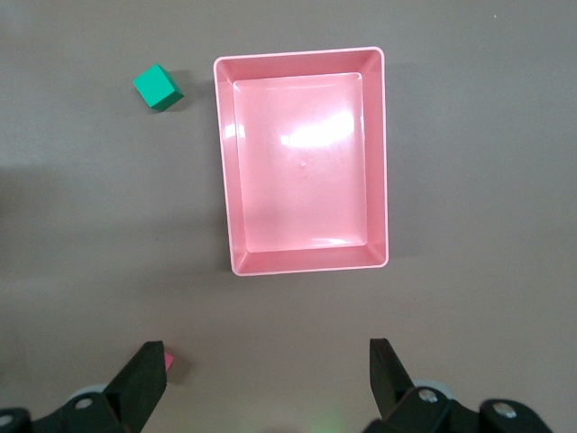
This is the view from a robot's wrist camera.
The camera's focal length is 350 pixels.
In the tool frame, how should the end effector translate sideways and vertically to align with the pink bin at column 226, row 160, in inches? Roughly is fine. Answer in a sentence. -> In the tool frame, pointing the fingers straight at the pink bin at column 226, row 160 calls for a shift of 3 in to the left and 4 in up.
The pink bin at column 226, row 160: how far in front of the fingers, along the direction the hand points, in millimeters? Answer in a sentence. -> The gripper's remaining advance to be level with the pink bin at column 226, row 160 is 375 mm.
